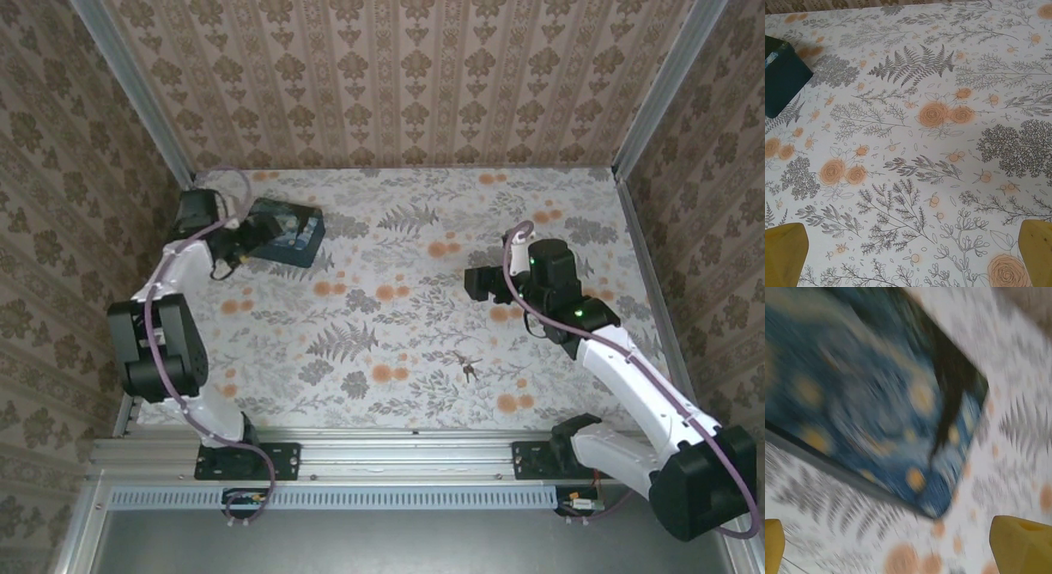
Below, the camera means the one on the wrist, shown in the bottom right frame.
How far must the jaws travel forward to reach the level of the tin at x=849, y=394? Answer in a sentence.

I'd say 65 mm.

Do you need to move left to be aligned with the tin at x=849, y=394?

yes

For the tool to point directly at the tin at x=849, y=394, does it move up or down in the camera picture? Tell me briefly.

Up in the wrist-cam view.

